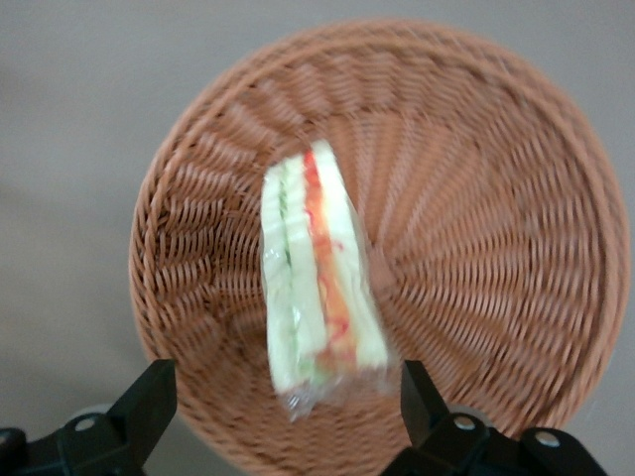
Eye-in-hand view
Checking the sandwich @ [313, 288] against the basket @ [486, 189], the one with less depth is the sandwich.
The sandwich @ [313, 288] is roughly 5 cm across.
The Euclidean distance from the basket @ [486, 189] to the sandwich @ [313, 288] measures 15 cm.
